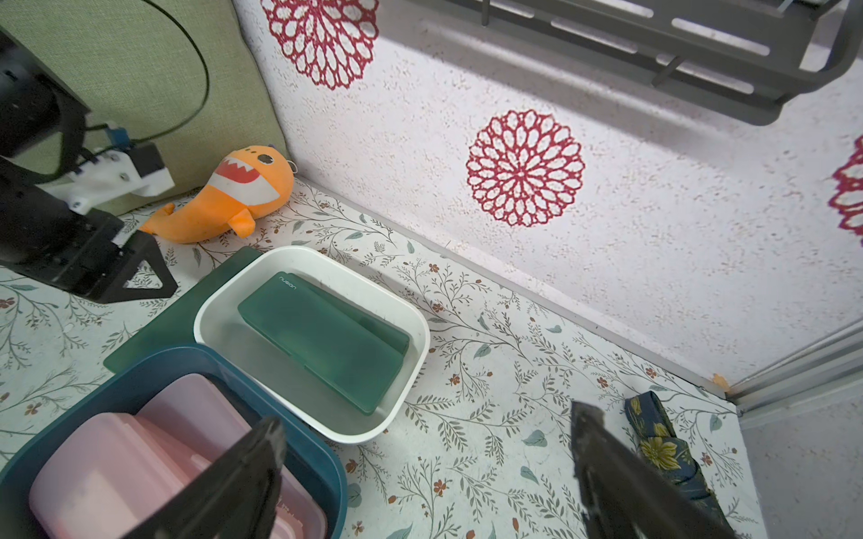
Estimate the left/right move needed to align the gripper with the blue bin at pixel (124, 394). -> 11.5 in to the left
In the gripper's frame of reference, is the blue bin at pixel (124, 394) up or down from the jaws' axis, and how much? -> 5.7 in down
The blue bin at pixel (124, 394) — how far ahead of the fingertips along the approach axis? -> 5.5 in
